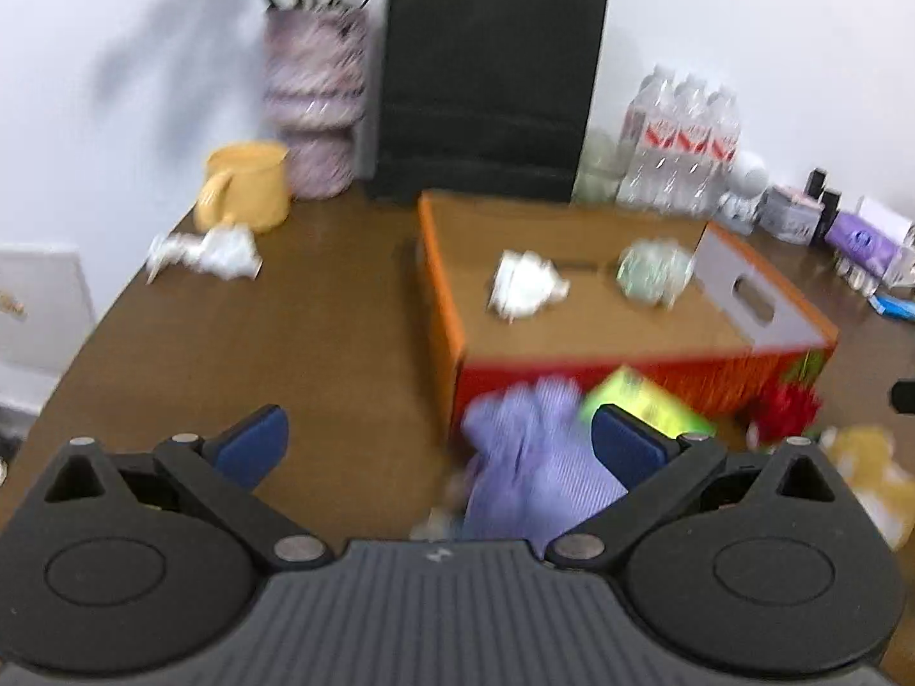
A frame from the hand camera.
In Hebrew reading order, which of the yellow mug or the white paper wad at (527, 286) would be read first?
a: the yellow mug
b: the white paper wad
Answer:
b
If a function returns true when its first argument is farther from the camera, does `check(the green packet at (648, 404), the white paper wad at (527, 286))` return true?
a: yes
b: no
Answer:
b
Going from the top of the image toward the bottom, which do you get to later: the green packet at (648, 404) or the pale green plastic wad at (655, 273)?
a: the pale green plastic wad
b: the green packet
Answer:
b
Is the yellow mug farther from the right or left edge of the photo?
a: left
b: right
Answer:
b
